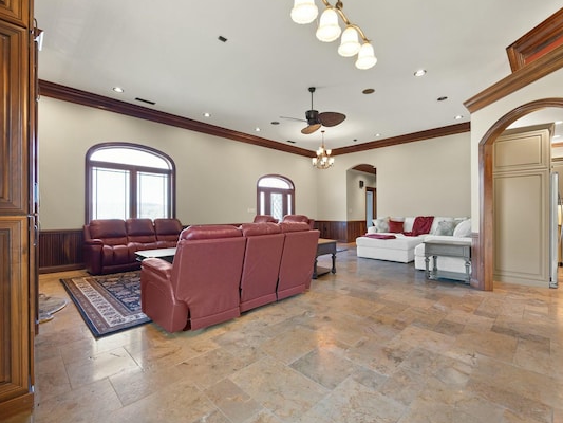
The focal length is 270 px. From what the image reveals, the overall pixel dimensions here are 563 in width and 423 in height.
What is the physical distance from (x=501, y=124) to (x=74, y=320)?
5825 millimetres

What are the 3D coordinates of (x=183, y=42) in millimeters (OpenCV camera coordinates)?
(-1276, -2178, 3459)

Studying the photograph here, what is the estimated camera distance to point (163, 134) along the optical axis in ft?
20.3

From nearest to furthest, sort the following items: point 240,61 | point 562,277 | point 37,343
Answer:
point 37,343 < point 240,61 < point 562,277

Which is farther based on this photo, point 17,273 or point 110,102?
point 110,102

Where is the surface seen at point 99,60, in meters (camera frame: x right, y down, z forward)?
(-2.68, -2.22, 3.91)

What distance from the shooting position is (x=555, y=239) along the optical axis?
407 centimetres

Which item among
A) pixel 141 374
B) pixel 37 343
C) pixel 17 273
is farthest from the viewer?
pixel 37 343

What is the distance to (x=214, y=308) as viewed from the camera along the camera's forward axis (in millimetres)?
2694

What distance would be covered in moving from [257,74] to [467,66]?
124 inches

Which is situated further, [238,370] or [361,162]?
[361,162]

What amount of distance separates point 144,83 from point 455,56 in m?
4.84

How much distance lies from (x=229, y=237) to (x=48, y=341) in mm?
1873

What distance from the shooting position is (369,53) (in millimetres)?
2442

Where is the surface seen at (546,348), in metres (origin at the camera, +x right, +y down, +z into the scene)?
(2.25, 1.16, 2.35)

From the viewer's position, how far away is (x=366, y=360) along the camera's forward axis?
214cm

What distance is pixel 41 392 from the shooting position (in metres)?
1.70

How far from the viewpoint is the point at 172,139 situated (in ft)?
20.8

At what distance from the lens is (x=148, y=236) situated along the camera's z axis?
564 centimetres

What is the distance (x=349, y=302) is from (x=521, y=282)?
3009 mm

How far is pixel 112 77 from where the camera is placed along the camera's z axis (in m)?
4.42

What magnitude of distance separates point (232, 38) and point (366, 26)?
5.28ft

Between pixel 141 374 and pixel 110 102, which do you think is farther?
pixel 110 102
